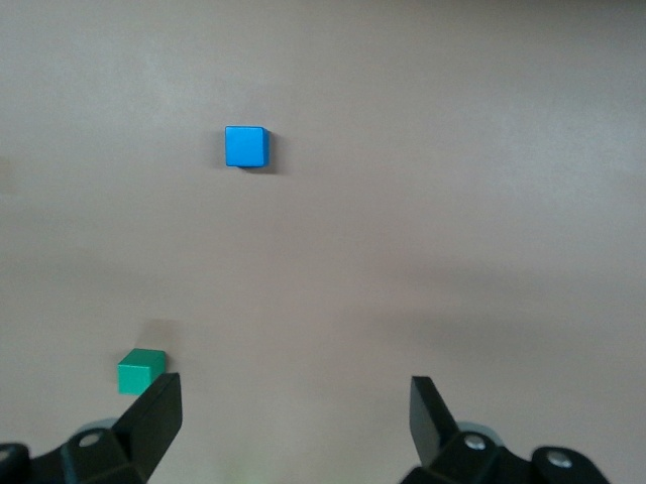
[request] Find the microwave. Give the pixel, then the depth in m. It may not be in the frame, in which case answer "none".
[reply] none
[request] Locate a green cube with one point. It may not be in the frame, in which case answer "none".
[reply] [141, 370]
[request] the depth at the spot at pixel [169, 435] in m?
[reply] 0.14
